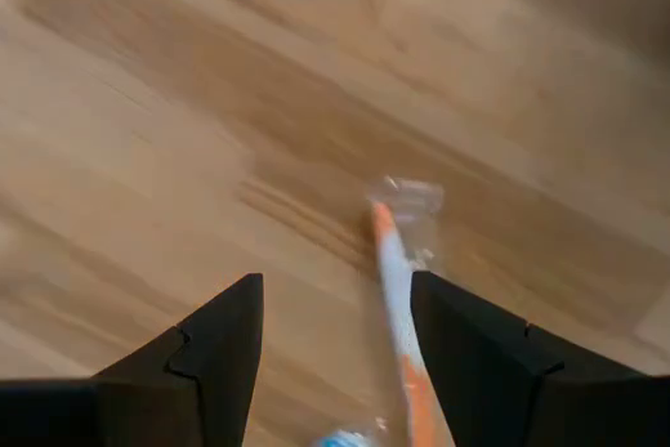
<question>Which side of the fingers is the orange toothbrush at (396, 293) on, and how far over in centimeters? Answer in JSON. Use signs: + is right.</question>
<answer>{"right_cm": 2.7}</answer>
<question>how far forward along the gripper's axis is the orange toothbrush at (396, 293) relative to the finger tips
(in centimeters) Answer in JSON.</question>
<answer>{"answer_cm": 5.4}</answer>
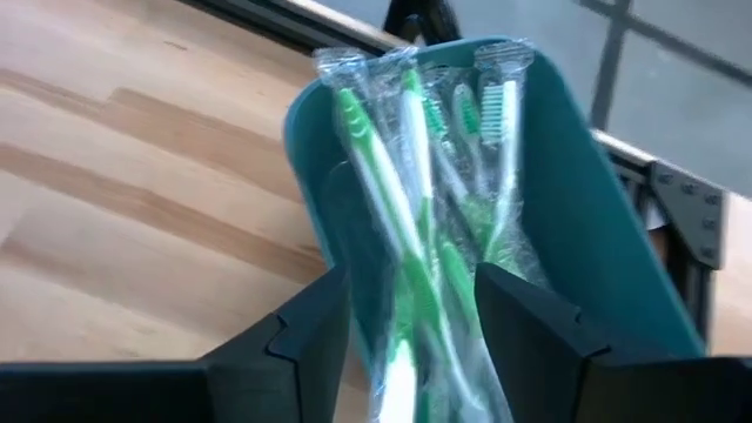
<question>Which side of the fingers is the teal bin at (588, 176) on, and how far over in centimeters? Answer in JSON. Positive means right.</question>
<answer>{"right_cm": 9.4}</answer>
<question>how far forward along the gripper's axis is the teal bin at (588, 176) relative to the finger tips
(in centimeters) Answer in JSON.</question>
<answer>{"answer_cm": 9.3}</answer>
